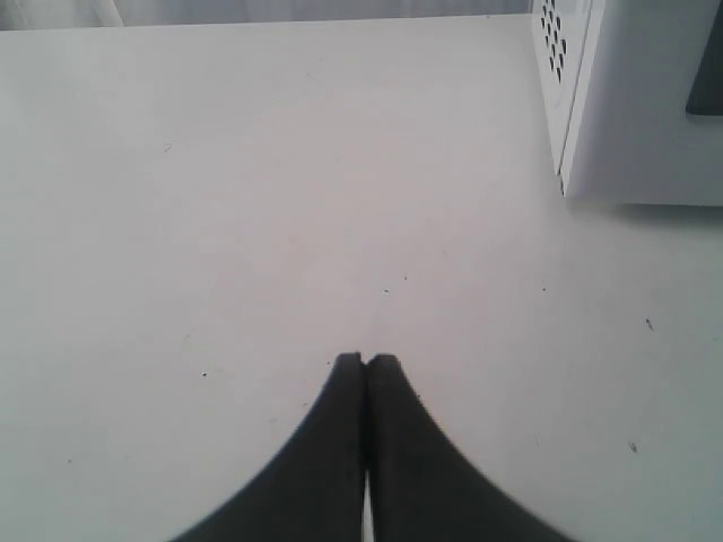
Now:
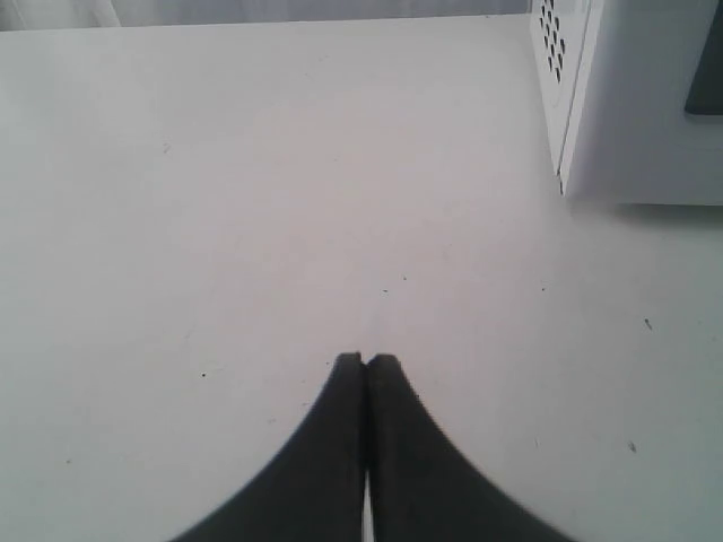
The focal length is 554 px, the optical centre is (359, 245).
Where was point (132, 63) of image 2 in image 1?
[135, 63]
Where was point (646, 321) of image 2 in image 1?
[647, 321]
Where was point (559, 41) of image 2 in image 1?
[560, 41]
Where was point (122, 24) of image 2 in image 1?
[125, 24]
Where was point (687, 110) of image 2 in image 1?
[688, 110]
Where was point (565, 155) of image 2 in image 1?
[566, 155]
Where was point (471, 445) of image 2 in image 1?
[471, 446]
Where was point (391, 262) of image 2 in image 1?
[392, 262]
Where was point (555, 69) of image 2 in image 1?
[556, 69]
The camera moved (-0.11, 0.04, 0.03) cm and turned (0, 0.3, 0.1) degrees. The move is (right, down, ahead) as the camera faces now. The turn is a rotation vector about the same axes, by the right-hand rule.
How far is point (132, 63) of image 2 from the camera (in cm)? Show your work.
In image 1: (135, 63)
Lens distortion: small
Without the rotation = (135, 63) rotated by (0, -0.3, -0.1) degrees = (131, 63)
Parallax in x = 131 - 132 = -1 px, too small to triangulate
Depth by eye ~ 61.6 cm
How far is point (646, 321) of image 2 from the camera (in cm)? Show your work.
In image 1: (647, 321)
Lens distortion: small
Without the rotation = (647, 321) rotated by (0, -0.3, -0.1) degrees = (643, 320)
Parallax in x = 643 - 646 = -3 px, too small to triangulate
Depth by eye ~ 29.5 cm
